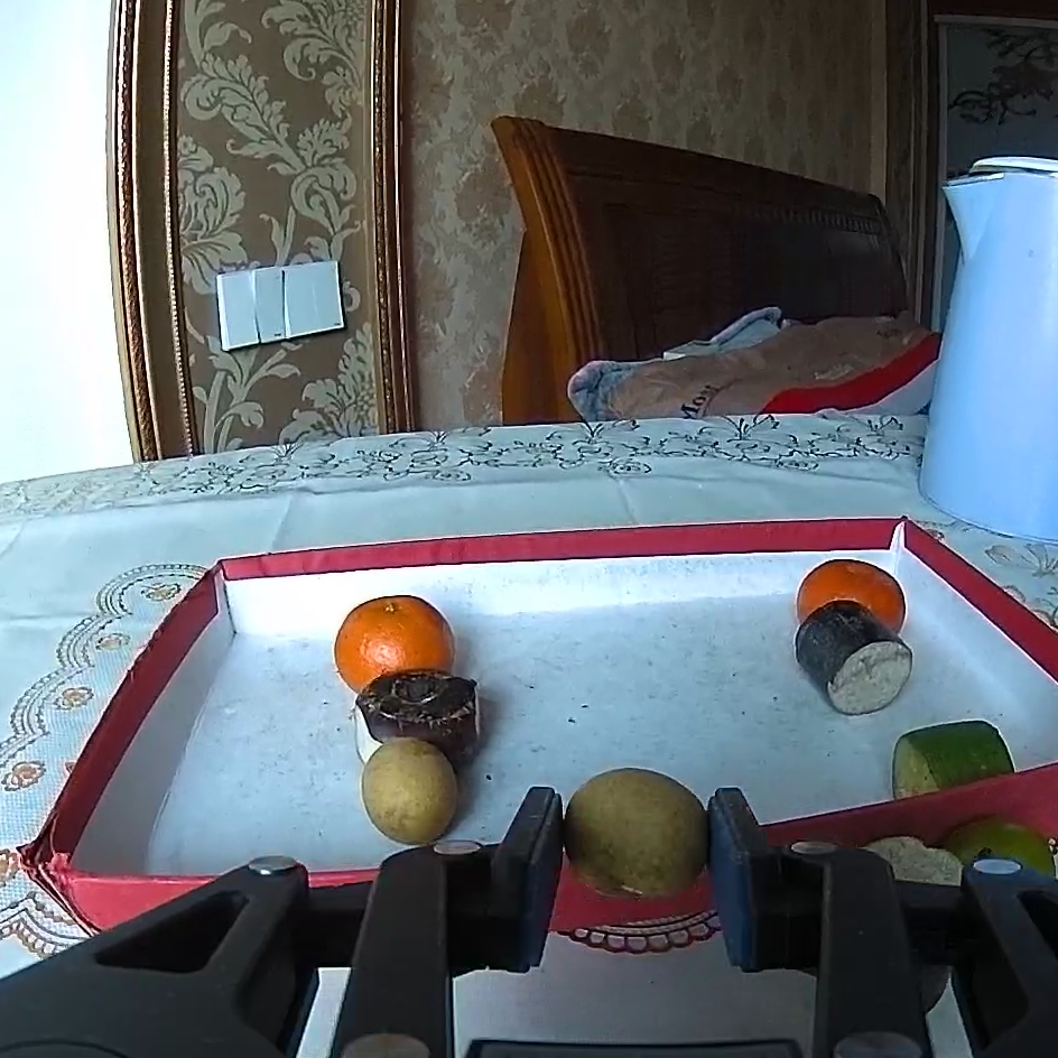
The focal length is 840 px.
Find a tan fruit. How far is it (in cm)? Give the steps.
Location: (634, 832)
Edges: (637, 768), (637, 899)
Span in the image = 899 - 768 = 131 px
Physical span ≈ 2.4 cm
Distance = focal length * physical span / span in the image = 840 * 2.4 / 131 = 15.4 cm
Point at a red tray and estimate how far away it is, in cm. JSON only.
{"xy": [128, 692], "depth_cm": 23.9}
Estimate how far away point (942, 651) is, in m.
0.332
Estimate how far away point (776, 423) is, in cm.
69.3
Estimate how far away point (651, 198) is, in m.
1.396
